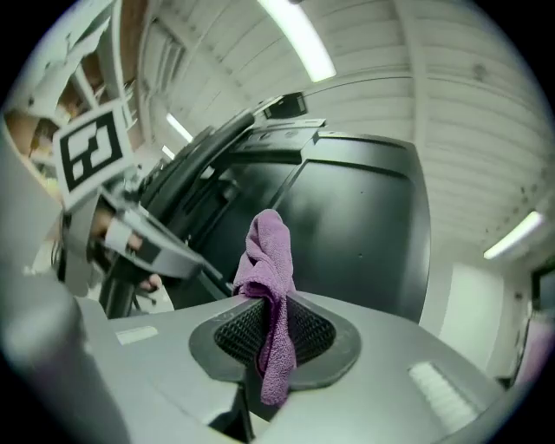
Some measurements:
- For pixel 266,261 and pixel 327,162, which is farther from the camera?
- pixel 327,162
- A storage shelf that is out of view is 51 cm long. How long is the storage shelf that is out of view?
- 51 cm
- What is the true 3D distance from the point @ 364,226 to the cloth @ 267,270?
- 164 millimeters
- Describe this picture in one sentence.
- A wide-angle view shows a gripper holding a purple cloth in front of a large dark panel, with a black-and-white square marker to the left and bright strip lights on a white ceiling above.
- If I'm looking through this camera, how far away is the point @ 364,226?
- 178 millimeters
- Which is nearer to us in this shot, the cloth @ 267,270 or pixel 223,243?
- the cloth @ 267,270
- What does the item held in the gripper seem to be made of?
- It seems to be made of soft, fuzzy fabric, like towelling.
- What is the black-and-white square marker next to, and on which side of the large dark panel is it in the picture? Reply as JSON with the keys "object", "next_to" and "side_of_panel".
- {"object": "black-and-white square marker", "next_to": "black and grey equipment", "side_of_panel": "left"}
